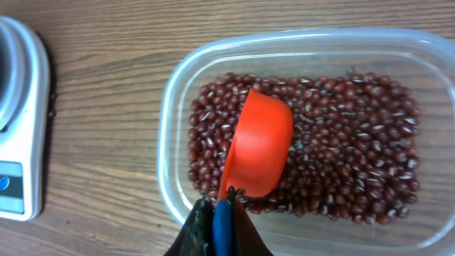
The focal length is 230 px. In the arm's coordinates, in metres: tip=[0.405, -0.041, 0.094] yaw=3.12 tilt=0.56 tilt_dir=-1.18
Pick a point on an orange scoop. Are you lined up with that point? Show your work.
Orange scoop: at (261, 141)
Going straight down, the gripper lands at: (255, 178)
Error right in the picture ~ 0.011 m
Error up in the picture ~ 0.029 m
Picture right, in the arm's axes = (cos(yaw), sin(yaw)) = (cos(3.12), sin(3.12)) = (-1.000, 0.022)
Picture up, in the arm's axes = (-sin(yaw), cos(yaw)) = (-0.022, -1.000)
Move = error right * picture right + error up * picture up = 0.011 * (-1.000, 0.022) + 0.029 * (-0.022, -1.000) = (-0.012, -0.029) m
Goal = tip + move = (0.405, -0.041) + (-0.012, -0.029) = (0.393, -0.070) m
Length of the move = sqrt((-0.012)**2 + (-0.029)**2) = 0.031 m
Lined up (within 0.02 m)? 0.031 >= 0.02, so no
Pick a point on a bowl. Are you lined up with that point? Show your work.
Bowl: at (409, 55)
Going straight down, the gripper lands at: (255, 178)
Error right in the picture ~ 0.113 m
Error up in the picture ~ 0.093 m
Picture right, in the arm's axes = (cos(yaw), sin(yaw)) = (cos(3.12), sin(3.12)) = (-1.000, 0.022)
Picture up, in the arm's axes = (-sin(yaw), cos(yaw)) = (-0.022, -1.000)
Move = error right * picture right + error up * picture up = 0.113 * (-1.000, 0.022) + 0.093 * (-0.022, -1.000) = (-0.115, -0.091) m
Goal = tip + move = (0.405, -0.041) + (-0.115, -0.091) = (0.290, -0.132) m
Length of the move = sqrt((-0.115)**2 + (-0.091)**2) = 0.147 m
Lined up (within 0.02 m)? 0.147 >= 0.02, so no
